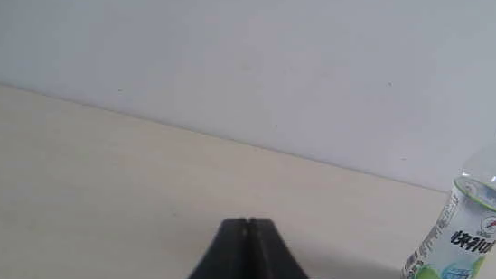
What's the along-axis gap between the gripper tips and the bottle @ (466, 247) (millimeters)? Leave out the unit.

280

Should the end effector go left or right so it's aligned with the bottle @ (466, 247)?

right

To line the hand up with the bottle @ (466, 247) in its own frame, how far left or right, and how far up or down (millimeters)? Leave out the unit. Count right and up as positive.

(219, -193)

